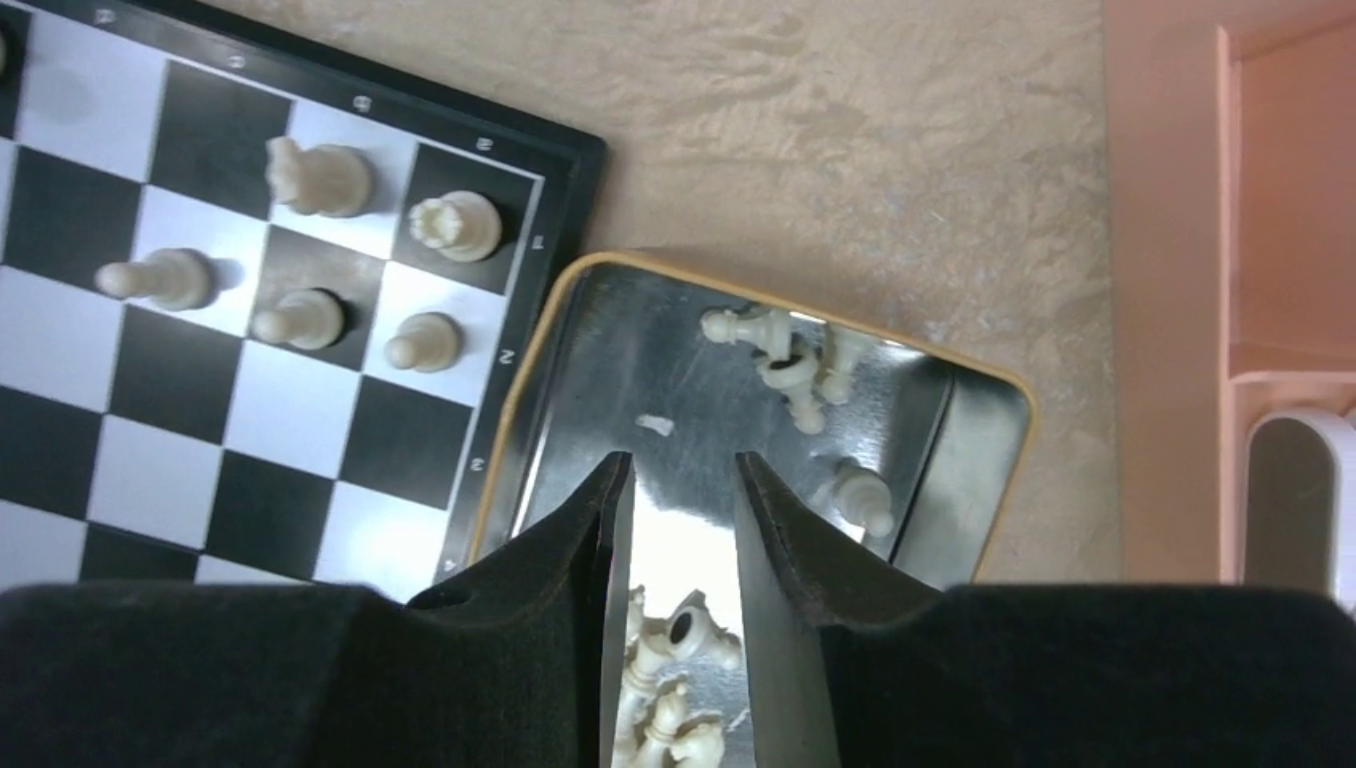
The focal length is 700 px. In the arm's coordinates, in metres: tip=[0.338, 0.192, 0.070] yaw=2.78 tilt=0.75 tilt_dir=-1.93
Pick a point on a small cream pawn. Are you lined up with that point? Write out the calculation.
Small cream pawn: pixel (171, 279)
Spot straight below the gripper: (685, 418)
Error right in the picture ~ -0.131 m
Error up in the picture ~ 0.041 m
Picture right, in the arm's axes = (cos(yaw), sin(yaw)) = (cos(2.78), sin(2.78)) = (-0.935, 0.354)
Picture up, in the arm's axes = (-sin(yaw), cos(yaw)) = (-0.354, -0.935)
Move = error right * picture right + error up * picture up = -0.131 * (-0.935, 0.354) + 0.041 * (-0.354, -0.935) = (0.108, -0.085) m
Goal = tip + move = (0.338, 0.192) + (0.108, -0.085) = (0.446, 0.107) m
Length of the move = sqrt(0.108**2 + (-0.085)**2) = 0.137 m
Lined up (within 0.02 m)? 0.137 >= 0.02, so no
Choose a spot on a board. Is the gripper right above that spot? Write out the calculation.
Board: pixel (223, 460)
Spot straight below the gripper: (685, 418)
Error right in the picture ~ -0.128 m
Error up in the picture ~ -0.008 m
Picture right, in the arm's axes = (cos(yaw), sin(yaw)) = (cos(2.78), sin(2.78)) = (-0.935, 0.354)
Picture up, in the arm's axes = (-sin(yaw), cos(yaw)) = (-0.354, -0.935)
Move = error right * picture right + error up * picture up = -0.128 * (-0.935, 0.354) + (-0.008) * (-0.354, -0.935) = (0.123, -0.038) m
Goal = tip + move = (0.338, 0.192) + (0.123, -0.038) = (0.461, 0.154) m
Length of the move = sqrt(0.123**2 + (-0.038)**2) = 0.129 m
Lined up (within 0.02 m)? 0.129 >= 0.02, so no
